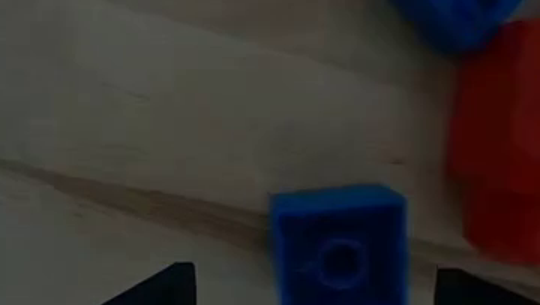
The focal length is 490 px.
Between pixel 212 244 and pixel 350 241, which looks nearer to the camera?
pixel 350 241

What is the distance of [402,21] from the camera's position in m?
0.134

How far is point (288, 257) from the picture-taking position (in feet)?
0.400

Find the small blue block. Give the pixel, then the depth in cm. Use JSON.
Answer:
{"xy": [341, 256], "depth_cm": 12.3}

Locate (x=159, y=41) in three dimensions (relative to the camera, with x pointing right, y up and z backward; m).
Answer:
(-0.029, 0.029, -0.131)

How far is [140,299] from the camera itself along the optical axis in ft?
0.274

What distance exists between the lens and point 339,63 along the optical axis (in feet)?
0.443

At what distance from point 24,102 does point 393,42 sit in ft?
0.327

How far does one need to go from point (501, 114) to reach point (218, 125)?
0.072m

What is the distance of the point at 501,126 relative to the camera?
11.6 cm

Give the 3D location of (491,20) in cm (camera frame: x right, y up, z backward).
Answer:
(5.2, 3.1, -11.7)

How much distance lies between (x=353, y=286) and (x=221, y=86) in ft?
0.207

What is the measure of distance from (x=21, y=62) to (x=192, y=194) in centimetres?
5.6

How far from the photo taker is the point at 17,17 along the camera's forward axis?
0.127m

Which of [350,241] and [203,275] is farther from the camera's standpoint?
[203,275]

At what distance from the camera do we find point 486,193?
123mm

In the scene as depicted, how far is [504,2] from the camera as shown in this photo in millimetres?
115
